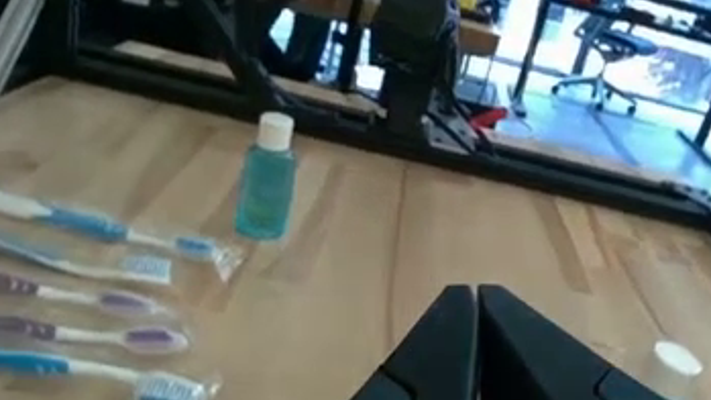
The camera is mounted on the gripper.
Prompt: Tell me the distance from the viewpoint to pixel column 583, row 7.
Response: 4.145 meters

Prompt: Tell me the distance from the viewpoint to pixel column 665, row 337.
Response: 0.482 meters

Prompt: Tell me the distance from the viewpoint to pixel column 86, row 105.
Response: 0.658 meters

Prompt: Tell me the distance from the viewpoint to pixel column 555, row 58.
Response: 4.524 meters

